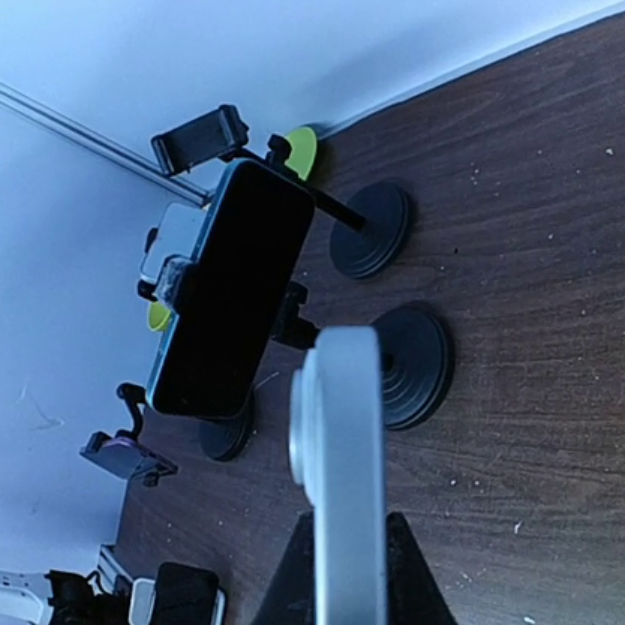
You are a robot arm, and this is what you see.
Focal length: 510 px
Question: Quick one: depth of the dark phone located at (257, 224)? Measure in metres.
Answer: The camera is 0.275 metres from the dark phone located at (257, 224).

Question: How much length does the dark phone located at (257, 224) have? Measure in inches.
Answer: Probably 5.7 inches.

